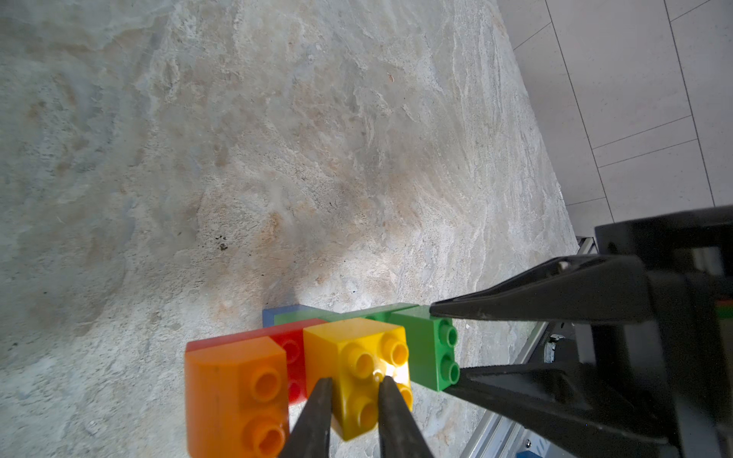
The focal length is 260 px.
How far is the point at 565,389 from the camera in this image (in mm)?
124

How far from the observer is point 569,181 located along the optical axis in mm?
548

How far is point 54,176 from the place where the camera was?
150mm

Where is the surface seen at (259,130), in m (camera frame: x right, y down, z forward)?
(-0.081, -0.087, 0.216)

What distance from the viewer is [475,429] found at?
1.032 feet

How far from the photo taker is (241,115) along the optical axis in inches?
8.25

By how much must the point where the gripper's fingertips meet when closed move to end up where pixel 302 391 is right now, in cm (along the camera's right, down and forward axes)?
(-2.2, 0.8, 1.1)

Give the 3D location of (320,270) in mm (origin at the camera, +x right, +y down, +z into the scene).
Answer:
(-31, 25, 231)

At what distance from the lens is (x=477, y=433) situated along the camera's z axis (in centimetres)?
31.1

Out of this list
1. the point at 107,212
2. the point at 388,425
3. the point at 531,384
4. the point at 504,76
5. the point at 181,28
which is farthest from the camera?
the point at 504,76

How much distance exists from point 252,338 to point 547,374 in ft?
0.484

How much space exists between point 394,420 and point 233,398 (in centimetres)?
4.7

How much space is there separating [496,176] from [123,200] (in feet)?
1.472

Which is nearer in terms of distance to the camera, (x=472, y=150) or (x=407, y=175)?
(x=407, y=175)

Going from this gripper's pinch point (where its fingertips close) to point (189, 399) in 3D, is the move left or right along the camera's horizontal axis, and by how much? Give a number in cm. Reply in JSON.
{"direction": "left", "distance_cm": 5.4}

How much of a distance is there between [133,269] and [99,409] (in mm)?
77

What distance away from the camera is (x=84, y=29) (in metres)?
0.164

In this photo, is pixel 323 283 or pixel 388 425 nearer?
pixel 388 425

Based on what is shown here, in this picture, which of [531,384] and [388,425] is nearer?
[388,425]

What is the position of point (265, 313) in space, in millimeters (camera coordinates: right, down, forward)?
(-69, 52, 198)

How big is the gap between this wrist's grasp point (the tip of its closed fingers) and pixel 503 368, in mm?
92

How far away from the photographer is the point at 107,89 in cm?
16.7

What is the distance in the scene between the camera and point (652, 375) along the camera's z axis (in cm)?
9.8

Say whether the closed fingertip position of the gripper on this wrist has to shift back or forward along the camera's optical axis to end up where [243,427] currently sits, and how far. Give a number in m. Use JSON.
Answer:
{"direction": "back", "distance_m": 0.020}

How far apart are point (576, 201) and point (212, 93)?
692mm

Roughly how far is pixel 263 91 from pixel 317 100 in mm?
50

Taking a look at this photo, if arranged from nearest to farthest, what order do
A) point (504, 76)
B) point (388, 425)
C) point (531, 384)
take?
point (388, 425), point (531, 384), point (504, 76)
